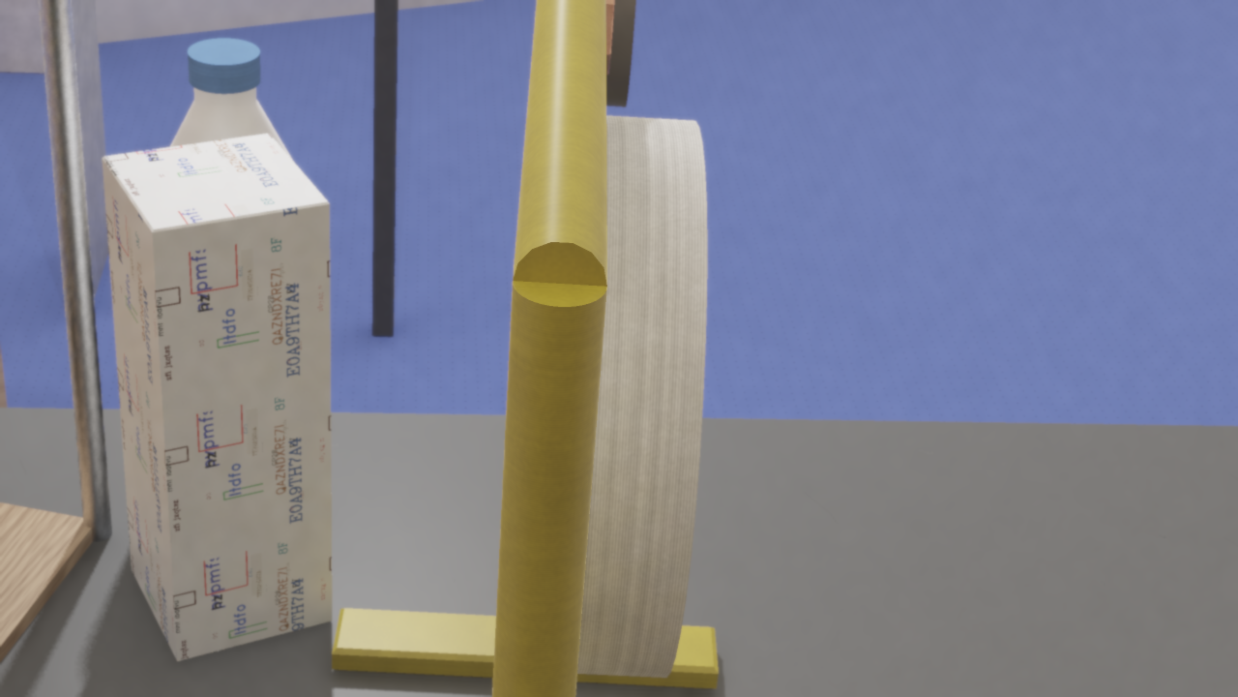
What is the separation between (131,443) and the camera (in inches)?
31.03

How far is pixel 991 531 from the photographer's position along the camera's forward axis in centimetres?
91.1

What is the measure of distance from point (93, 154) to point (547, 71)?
8.881 feet

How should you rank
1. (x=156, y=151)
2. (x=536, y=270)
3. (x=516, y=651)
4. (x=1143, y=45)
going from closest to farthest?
(x=536, y=270)
(x=516, y=651)
(x=156, y=151)
(x=1143, y=45)

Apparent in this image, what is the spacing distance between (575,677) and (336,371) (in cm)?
253.9

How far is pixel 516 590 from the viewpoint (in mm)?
286

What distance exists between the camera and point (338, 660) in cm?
78.5

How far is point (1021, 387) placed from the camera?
2.90 metres

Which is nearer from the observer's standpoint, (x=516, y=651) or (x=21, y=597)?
(x=516, y=651)

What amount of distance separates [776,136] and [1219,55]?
1192mm

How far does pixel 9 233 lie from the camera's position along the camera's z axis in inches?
122.01

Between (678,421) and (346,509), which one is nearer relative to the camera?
(678,421)

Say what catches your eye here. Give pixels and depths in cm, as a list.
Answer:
- box (223,387): 73.3 cm

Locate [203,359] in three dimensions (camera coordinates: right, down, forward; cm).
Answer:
(-15.8, 0.4, 72.3)

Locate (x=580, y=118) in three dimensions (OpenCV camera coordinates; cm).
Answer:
(-0.6, -3.6, 30.0)

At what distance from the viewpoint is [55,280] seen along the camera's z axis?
2978mm

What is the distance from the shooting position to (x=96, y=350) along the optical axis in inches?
31.85

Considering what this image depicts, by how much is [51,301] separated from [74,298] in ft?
7.30
